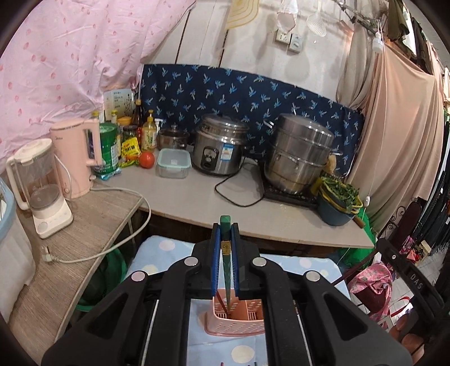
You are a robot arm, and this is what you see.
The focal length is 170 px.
Toward the container seen at (174, 163), the tomato seen at (147, 158) needs a camera-frame move of 0.136 meters to the right, 0.030 meters down and 0.020 meters back.
In this shot, the vertical image direction of the light blue dotted cloth seen at (158, 252) with respect to the container seen at (174, 163) is down.
In distance from the camera, the light blue dotted cloth seen at (158, 252) compared with the container seen at (174, 163) is closer.
